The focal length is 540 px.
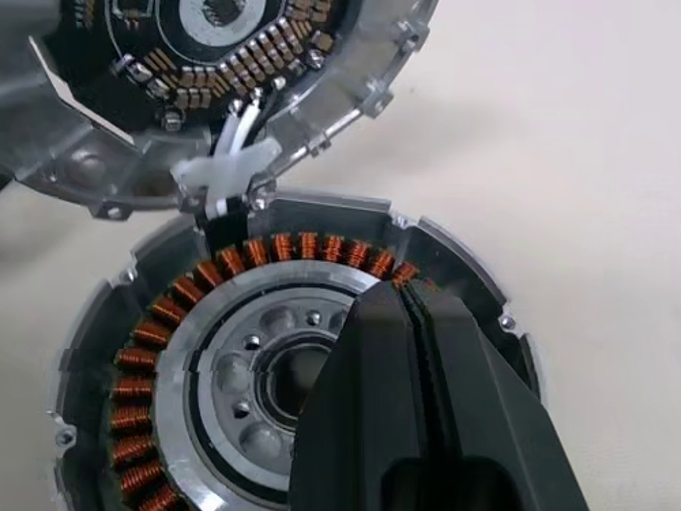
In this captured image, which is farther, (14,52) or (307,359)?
(307,359)

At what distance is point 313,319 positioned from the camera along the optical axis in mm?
116

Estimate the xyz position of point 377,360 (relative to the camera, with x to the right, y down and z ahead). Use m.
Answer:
(0.005, 0.013, 0.068)

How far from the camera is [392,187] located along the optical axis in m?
0.15

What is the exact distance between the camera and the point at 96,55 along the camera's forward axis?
0.277 ft

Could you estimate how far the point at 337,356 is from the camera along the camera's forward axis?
2.88 inches

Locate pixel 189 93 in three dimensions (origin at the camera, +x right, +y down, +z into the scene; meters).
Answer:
(-0.028, -0.031, 0.099)

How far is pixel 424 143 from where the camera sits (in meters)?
0.16

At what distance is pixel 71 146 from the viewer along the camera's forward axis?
0.09 meters

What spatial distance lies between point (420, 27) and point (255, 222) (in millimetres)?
57

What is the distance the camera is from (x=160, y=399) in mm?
103

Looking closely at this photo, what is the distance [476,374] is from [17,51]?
7.7cm

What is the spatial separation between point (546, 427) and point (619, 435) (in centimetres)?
6.9

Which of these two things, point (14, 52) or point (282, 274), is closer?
point (14, 52)

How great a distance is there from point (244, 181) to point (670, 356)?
0.11 m

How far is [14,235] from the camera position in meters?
0.14

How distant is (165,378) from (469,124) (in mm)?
117

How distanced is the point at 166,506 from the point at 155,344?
0.102 feet

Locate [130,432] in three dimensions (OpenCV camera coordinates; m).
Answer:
(-0.040, 0.033, 0.101)

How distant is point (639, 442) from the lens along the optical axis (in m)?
0.12

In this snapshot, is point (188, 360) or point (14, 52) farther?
point (188, 360)
